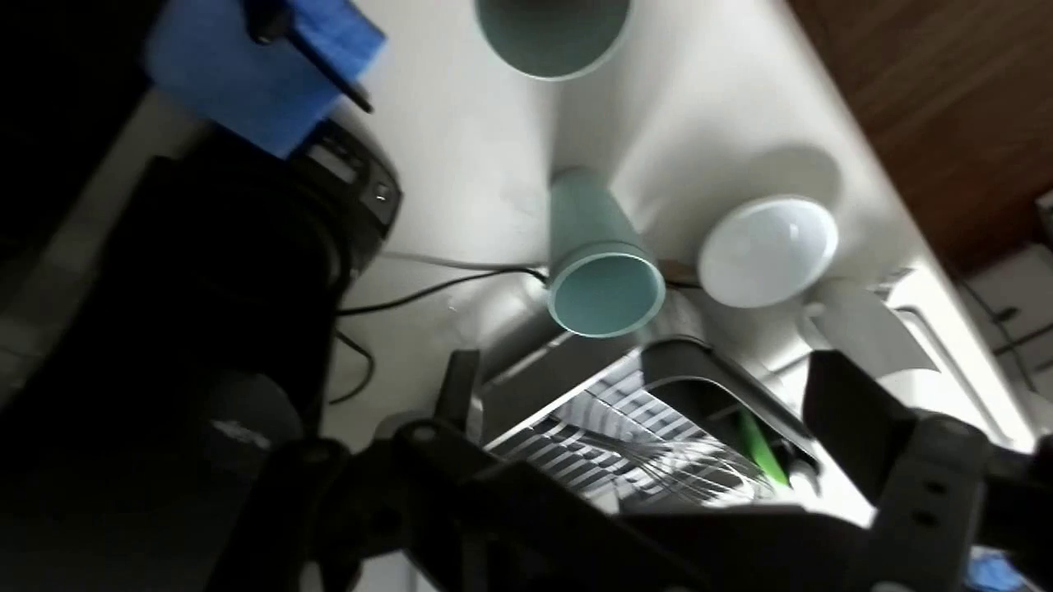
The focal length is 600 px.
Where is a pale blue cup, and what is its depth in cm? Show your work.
Location: (605, 276)
Edge pixels: (606, 336), (608, 191)
Size in pixels = sqrt((608 - 606)**2 + (336 - 191)**2) = 145 px
Physical size ~ 12.4 cm
Depth = focal length * physical size / size in pixels = 600 * 12.4 / 145 = 51.3 cm
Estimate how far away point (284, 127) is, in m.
0.441
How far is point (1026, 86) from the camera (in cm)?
156.9
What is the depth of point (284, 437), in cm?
35.5
